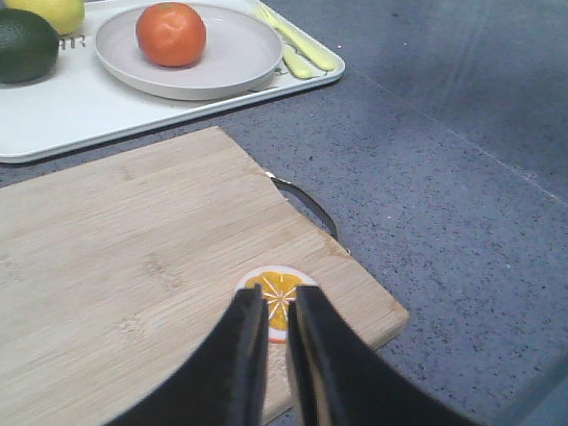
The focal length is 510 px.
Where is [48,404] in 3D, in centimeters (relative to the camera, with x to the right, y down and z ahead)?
(-11.9, 9.7, 26.2)

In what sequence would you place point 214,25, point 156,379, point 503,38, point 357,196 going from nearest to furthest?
point 156,379 → point 357,196 → point 214,25 → point 503,38

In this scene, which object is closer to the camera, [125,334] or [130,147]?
[125,334]

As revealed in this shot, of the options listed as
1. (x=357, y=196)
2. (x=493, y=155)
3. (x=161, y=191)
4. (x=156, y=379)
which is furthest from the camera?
(x=493, y=155)

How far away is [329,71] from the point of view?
22.47 inches

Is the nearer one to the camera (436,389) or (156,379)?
(156,379)

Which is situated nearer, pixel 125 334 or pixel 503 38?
pixel 125 334

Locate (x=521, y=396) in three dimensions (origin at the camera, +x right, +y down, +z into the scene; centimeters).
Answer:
(14.2, 10.9, 31.2)

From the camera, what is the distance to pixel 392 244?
1.288 ft

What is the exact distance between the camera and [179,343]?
294mm

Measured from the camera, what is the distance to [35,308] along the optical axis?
30.1cm

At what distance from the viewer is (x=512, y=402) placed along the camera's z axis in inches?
12.13

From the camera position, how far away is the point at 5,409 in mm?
257

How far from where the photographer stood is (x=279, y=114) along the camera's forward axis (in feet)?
1.671

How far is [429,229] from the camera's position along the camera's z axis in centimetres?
40.9

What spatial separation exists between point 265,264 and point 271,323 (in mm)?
46

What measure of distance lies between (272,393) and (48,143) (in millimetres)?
288

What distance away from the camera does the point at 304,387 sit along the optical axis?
0.099m

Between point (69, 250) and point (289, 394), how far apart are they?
0.169 m

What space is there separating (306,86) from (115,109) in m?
0.197

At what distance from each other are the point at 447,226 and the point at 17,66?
1.325 ft

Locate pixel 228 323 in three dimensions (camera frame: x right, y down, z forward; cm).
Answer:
(-1.1, 2.2, 10.1)

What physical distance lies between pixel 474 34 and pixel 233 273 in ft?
1.810
